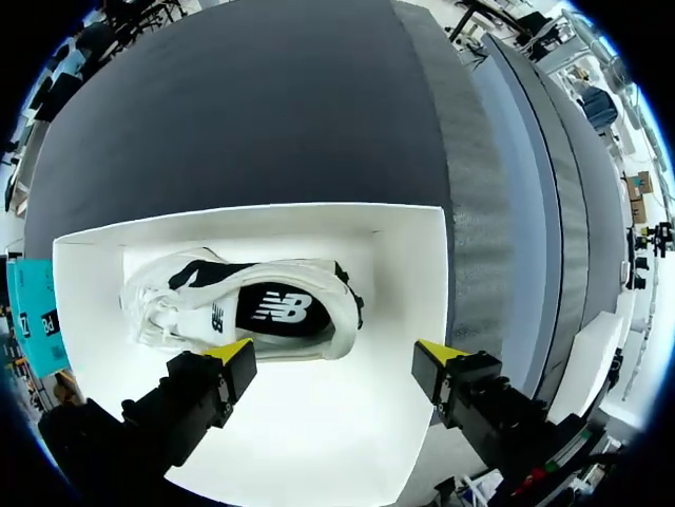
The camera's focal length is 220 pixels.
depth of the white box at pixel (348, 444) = 24.3cm
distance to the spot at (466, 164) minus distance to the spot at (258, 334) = 6.7cm
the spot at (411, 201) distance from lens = 26.0cm
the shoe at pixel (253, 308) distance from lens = 20.5cm
